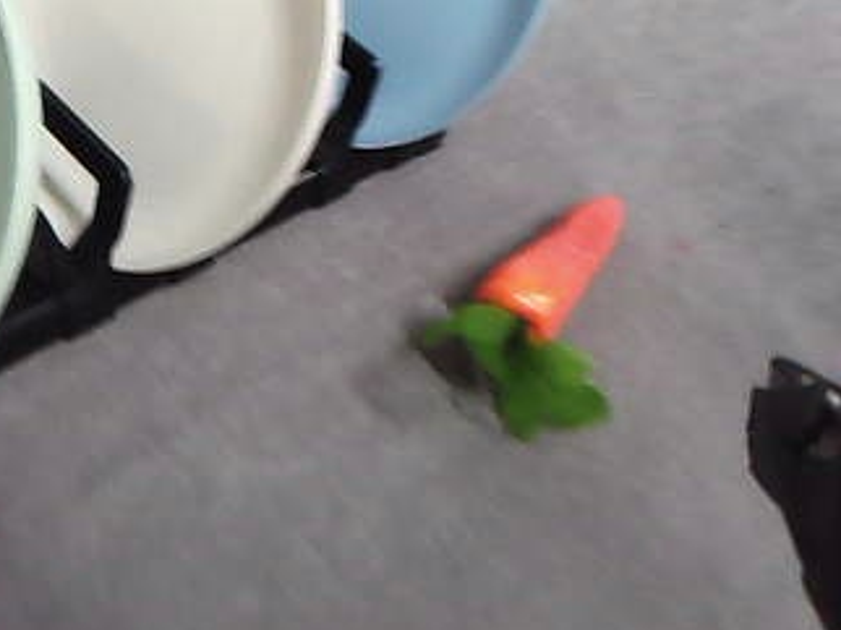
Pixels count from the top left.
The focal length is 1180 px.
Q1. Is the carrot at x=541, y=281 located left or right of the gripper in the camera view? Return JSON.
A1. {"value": "right"}

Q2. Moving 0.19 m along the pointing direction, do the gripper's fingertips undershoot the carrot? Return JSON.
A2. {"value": true}

